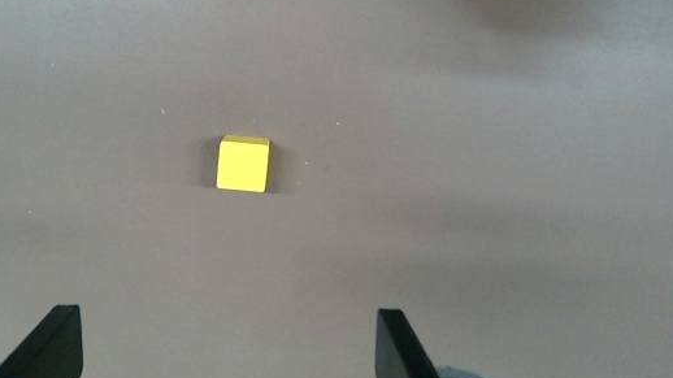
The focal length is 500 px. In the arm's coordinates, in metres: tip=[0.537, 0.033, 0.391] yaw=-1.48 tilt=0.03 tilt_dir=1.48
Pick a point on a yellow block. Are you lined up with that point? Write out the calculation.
Yellow block: at (243, 164)
Spot straight below the gripper: (264, 160)
Error right in the picture ~ -0.021 m
Error up in the picture ~ -0.004 m
Picture right, in the arm's axes = (cos(yaw), sin(yaw)) = (cos(-1.48), sin(-1.48)) = (0.091, -0.996)
Picture up, in the arm's axes = (-sin(yaw), cos(yaw)) = (0.996, 0.091)
Move = error right * picture right + error up * picture up = -0.021 * (0.091, -0.996) + (-0.004) * (0.996, 0.091) = (-0.006, 0.021) m
Target = tip + move = (0.537, 0.033) + (-0.006, 0.021) = (0.531, 0.054) m
Length of the move = sqrt((-0.006)**2 + 0.021**2) = 0.022 m
Lined up (within 0.02 m)? 0.022 >= 0.02, so no
